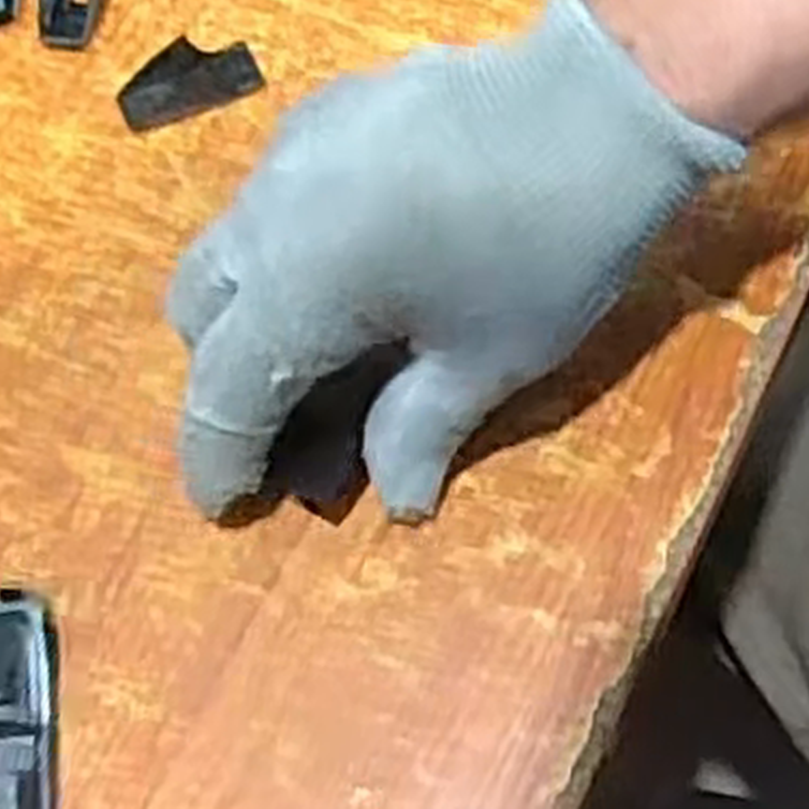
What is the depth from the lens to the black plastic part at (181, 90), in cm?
40.2
